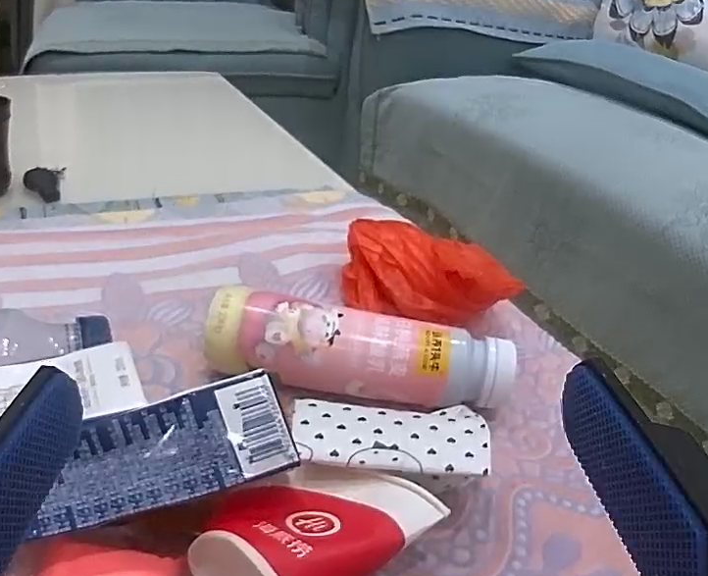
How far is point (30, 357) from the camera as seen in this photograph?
26.9 cm

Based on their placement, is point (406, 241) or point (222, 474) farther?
point (406, 241)

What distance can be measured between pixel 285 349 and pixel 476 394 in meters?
0.105

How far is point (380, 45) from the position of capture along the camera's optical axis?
117.6 cm

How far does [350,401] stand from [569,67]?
107.9cm

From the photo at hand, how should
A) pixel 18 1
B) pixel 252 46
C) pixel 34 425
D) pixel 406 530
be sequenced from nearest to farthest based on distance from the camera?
1. pixel 34 425
2. pixel 406 530
3. pixel 252 46
4. pixel 18 1

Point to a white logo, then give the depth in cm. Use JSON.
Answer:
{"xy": [313, 524], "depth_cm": 21.0}

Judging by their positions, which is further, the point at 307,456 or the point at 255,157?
the point at 255,157

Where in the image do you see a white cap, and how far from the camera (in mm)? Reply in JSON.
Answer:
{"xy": [494, 374], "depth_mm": 318}

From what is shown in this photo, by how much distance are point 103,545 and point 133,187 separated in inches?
17.40

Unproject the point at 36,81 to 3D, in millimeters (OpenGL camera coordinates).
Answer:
(-581, 362, -947)

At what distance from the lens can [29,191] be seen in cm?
53.4

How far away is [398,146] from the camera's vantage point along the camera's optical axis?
1.149 m

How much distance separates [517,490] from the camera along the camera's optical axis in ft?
0.935

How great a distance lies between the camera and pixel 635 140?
0.861 m

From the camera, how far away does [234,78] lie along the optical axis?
126.3cm

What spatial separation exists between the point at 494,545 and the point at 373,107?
3.521 feet

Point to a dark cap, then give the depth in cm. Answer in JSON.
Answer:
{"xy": [97, 332], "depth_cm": 29.7}

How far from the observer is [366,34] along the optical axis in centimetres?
117.7

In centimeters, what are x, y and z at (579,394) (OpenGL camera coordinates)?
(4.2, -2.1, -10.6)

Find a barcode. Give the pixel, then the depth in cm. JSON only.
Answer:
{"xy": [257, 426], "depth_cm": 20.8}
